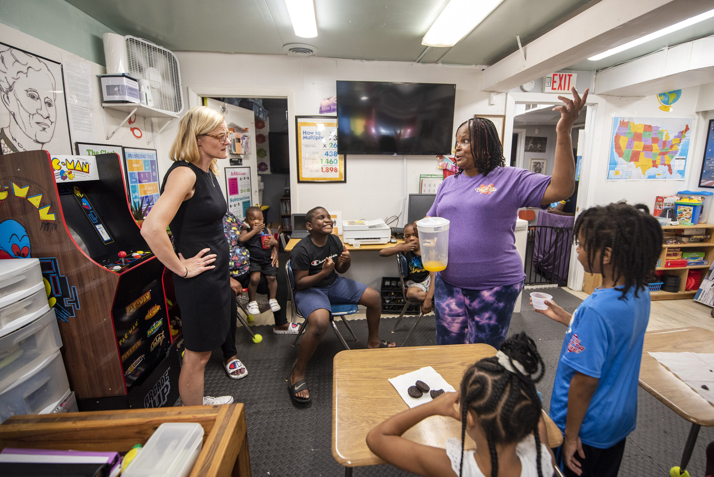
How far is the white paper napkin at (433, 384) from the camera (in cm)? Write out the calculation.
Endpoints: (388, 379), (455, 390)
Physical size ≈ 24.7 cm
Size in pixels = √((455 − 388)² + (390 − 379)²) = 68 px
Focal length ≈ 340 px
Distance = focal length × physical size ÷ size in pixels = 340 × 24.7 ÷ 68 = 123.5 cm
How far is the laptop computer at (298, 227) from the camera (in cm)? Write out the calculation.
Endpoints: (299, 213), (299, 238)
Physical size ≈ 25.9 cm
Size in pixels = 238 − 213 = 25 px
Distance = focal length × physical size ÷ size in pixels = 340 × 25.9 ÷ 25 = 352.2 cm
